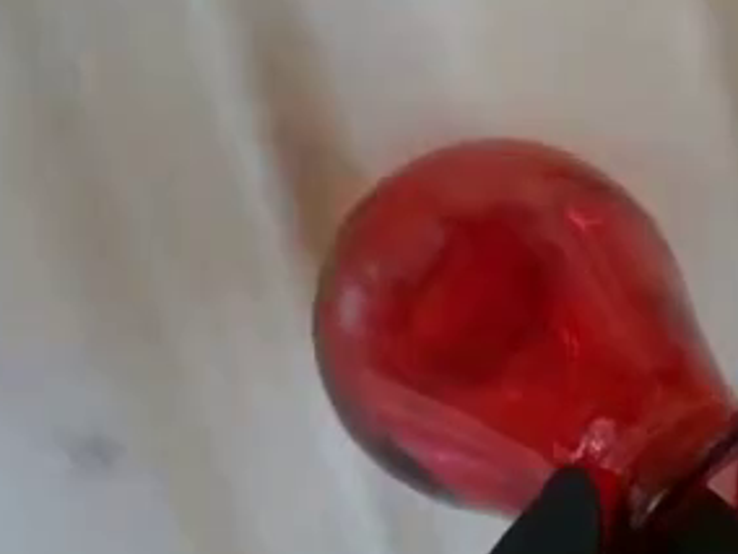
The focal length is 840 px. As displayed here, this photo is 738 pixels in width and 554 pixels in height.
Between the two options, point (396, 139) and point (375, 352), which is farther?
point (396, 139)

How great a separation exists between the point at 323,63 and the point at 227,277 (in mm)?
46

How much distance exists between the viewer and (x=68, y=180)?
0.170m

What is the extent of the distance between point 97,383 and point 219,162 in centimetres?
5.0

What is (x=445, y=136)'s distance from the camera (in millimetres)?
178

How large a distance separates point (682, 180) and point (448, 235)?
0.068m

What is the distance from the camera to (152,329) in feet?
0.585

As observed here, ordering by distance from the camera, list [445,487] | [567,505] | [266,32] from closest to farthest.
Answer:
[567,505] < [445,487] < [266,32]

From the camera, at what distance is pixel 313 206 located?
0.177m

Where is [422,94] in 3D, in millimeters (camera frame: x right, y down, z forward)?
(11, -36, 176)

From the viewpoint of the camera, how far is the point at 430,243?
15.5 cm

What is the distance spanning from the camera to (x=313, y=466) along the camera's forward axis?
0.189 meters

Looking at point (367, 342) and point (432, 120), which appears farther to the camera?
point (432, 120)

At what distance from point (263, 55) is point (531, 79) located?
0.053 metres

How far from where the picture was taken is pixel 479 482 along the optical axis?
0.138 metres

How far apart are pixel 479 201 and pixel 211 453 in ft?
0.261

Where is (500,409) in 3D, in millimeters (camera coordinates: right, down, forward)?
(22, 22, 138)

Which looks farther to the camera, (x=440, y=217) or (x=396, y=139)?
(x=396, y=139)

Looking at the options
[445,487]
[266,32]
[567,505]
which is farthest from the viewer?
[266,32]

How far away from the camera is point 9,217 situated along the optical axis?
170 millimetres

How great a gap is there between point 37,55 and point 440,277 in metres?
0.079

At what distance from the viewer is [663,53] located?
0.181m

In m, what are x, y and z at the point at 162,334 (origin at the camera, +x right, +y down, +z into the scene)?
(-0.040, 0.012, 0.178)
